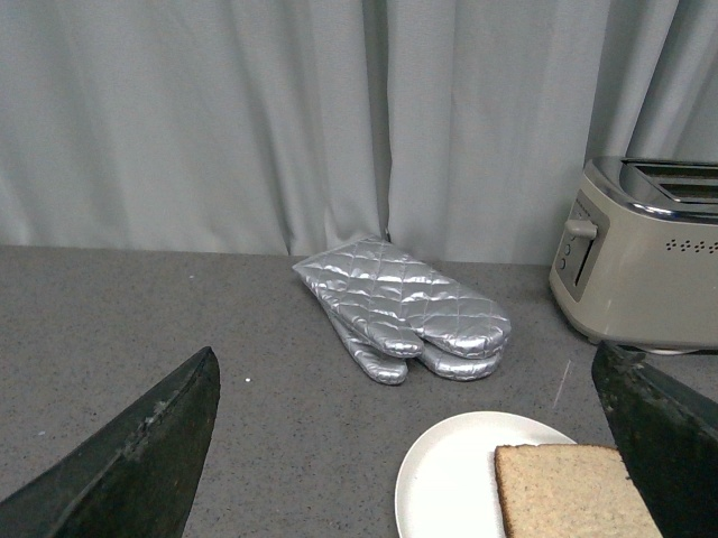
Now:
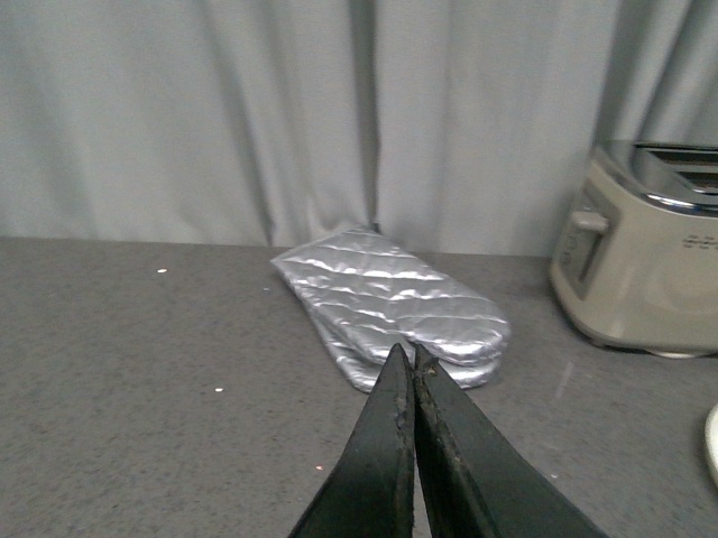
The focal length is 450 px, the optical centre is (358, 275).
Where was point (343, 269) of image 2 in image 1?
[359, 274]
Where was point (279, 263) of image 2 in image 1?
[300, 269]
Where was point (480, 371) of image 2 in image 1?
[484, 363]
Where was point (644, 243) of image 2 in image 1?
[630, 247]
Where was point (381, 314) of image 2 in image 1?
[394, 314]
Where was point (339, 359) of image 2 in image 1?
[356, 353]
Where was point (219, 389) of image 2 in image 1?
[248, 379]
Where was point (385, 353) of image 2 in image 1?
[398, 345]
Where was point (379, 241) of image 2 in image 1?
[391, 249]
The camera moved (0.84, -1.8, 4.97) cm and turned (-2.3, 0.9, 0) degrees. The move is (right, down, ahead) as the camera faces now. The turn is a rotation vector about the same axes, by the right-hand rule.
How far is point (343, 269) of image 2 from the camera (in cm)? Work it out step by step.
In image 1: (359, 274)
Lens distortion: small
With the camera's turn undone = (359, 274) rotated by (2.3, -0.9, 0) degrees = (352, 256)
Shift in y = 256 - 269 = -13 px
Pixels from centre = 256 - 275 = -19 px
Depth = (focal length * move down - pixels from centre * move ahead) / shift = (450 * (-1.8) - (-19) * 4.97) / (-13) = (-810 - (-94.43)) / (-13) = -715.57 / (-13) = 55.0 cm
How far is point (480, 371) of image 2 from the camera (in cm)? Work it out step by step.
In image 1: (484, 363)
Lens distortion: small
With the camera's turn undone = (484, 363) rotated by (2.3, -0.9, 0) degrees = (476, 344)
Shift in y = 344 - 371 = -27 px
Pixels from centre = 344 - 275 = 69 px
Depth = (focal length * move down - pixels from centre * move ahead) / shift = (450 * (-1.8) - 69 * 4.97) / (-27) = (-810 - 342.93) / (-27) = -1152.93 / (-27) = 42.7 cm
